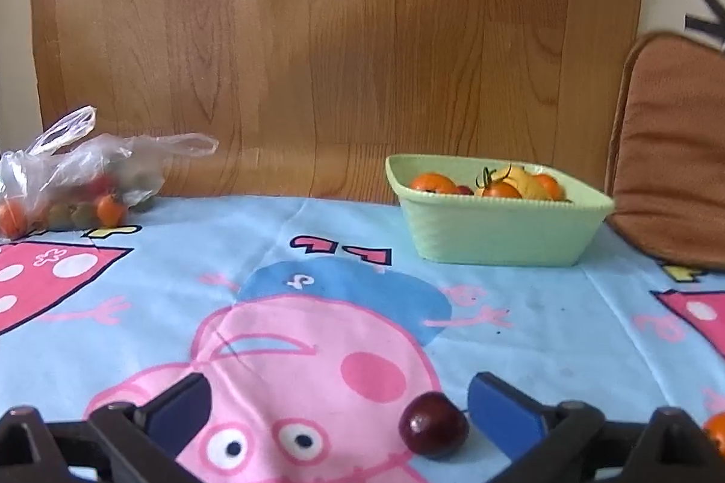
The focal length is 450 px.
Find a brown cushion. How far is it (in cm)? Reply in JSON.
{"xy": [713, 141], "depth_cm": 37.7}
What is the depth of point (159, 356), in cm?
21.5
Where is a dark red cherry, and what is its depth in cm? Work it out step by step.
Pixel: (432, 427)
Edges: (410, 450), (454, 404)
Span in pixels = √((454 - 410)² + (450 - 404)²) = 64 px
Physical span ≈ 2.4 cm
Depth = focal length × physical span / span in pixels = 450 × 2.4 / 64 = 16.9 cm
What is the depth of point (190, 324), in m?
0.243
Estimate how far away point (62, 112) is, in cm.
50.9
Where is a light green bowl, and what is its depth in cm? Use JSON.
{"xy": [453, 228], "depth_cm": 29.7}
